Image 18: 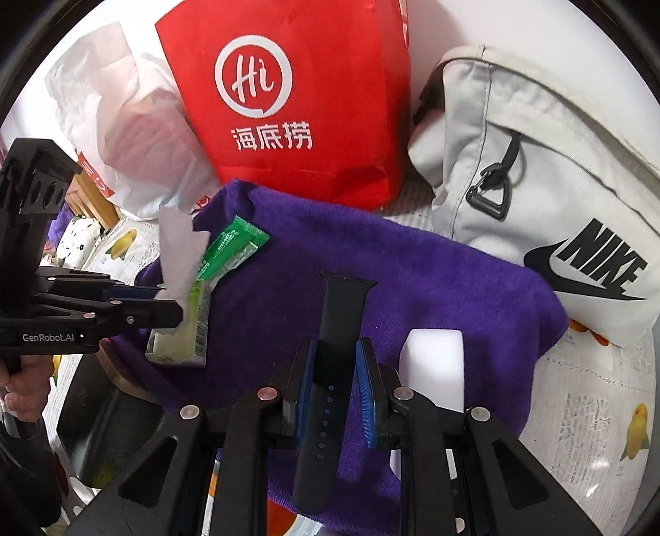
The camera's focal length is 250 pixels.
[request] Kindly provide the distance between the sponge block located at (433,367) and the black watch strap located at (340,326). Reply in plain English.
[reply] They're about 5.2 cm apart.
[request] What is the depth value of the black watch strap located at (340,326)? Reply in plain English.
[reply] That's 12.8 cm.
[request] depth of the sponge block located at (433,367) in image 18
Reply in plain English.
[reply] Roughly 11.4 cm.
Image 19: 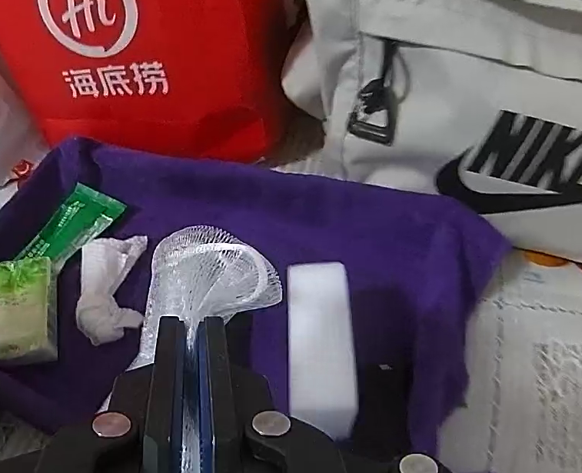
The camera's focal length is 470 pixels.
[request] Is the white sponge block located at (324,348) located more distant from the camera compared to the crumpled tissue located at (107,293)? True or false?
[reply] false
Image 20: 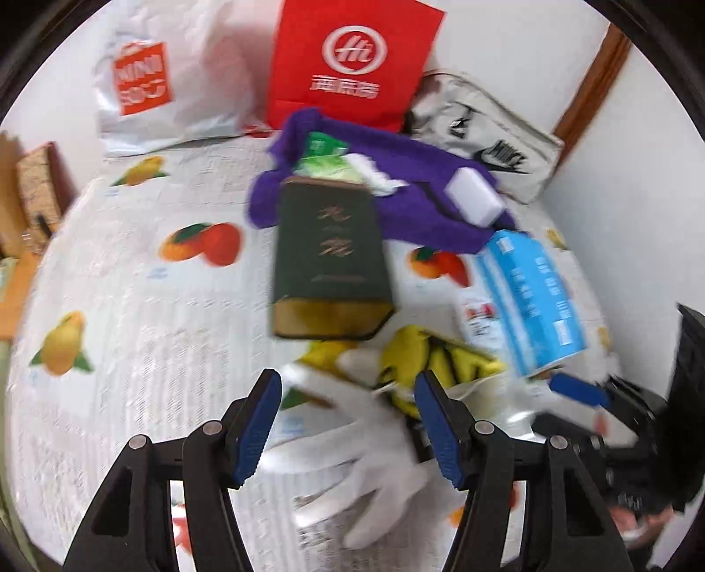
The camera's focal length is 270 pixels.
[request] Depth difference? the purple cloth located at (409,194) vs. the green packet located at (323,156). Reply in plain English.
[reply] Roughly 5.6 cm farther from the camera.
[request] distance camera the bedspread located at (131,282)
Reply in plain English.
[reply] Estimated at 18.3 cm.
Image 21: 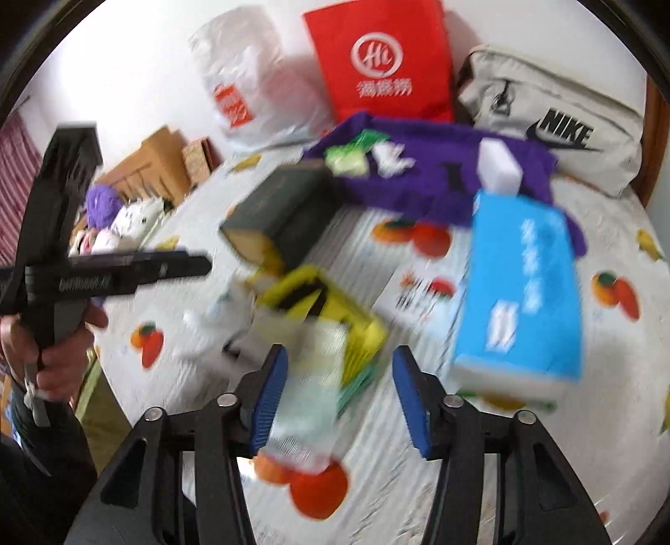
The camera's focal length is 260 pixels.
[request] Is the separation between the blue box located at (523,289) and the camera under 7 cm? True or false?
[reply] false
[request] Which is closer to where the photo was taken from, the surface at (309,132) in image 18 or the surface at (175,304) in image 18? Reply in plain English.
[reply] the surface at (175,304) in image 18
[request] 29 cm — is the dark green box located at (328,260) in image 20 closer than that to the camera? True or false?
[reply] true
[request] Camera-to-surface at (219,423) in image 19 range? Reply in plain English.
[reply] Roughly 8.0 cm.
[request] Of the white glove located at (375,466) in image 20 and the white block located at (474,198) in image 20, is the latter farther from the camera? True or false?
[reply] true
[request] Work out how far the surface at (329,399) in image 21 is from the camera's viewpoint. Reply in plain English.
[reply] Maybe 16.0 cm.
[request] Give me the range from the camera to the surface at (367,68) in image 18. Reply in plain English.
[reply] About 13.2 cm from the camera.
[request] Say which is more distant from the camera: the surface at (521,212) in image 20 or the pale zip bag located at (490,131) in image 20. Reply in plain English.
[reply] The surface at (521,212) in image 20, by depth.
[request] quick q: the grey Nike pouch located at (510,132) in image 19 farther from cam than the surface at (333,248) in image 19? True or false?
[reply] false
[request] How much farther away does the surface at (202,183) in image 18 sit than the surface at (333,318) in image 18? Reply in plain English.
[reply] The surface at (202,183) in image 18 sits 16.9 cm further back.
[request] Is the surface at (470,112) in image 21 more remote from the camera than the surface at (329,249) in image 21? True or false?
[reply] true
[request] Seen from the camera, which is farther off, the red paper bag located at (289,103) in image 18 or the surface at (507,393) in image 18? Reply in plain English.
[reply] The red paper bag located at (289,103) in image 18 lies farther out.
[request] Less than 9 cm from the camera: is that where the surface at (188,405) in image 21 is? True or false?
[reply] false
